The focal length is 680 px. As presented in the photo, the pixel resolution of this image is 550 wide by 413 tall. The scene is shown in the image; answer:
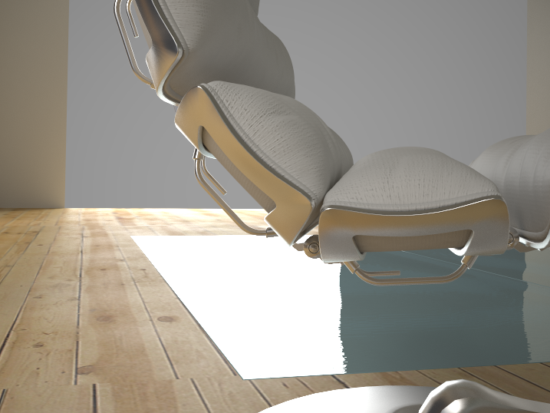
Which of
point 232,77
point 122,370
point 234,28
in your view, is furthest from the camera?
point 122,370

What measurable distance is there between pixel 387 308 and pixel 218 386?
2.40 ft

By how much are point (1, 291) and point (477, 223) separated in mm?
1609

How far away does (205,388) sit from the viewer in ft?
3.41

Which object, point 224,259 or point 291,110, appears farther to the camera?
point 224,259

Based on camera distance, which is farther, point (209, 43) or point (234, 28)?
point (234, 28)

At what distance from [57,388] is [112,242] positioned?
2.13 m

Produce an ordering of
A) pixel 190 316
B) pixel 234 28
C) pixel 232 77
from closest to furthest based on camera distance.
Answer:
pixel 234 28 < pixel 232 77 < pixel 190 316

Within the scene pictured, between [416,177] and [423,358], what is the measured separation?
837 millimetres

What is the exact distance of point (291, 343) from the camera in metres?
1.32

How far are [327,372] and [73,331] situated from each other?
1.80 feet

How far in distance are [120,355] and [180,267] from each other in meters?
1.12

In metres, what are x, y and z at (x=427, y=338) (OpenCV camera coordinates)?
(0.30, 0.26, 1.39)

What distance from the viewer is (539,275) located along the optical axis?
231 cm

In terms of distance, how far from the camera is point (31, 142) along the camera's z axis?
5.70 metres

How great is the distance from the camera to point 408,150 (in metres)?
0.55

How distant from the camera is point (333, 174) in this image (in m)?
0.54

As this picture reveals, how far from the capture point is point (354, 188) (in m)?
0.47

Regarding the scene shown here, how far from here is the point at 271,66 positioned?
750 millimetres

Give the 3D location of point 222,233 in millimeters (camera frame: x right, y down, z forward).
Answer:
(-280, 145, 3648)

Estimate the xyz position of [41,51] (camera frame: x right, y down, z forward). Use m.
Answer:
(-2.01, -1.32, 5.69)

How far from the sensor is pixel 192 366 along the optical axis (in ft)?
3.78

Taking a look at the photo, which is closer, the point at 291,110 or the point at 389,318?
the point at 291,110
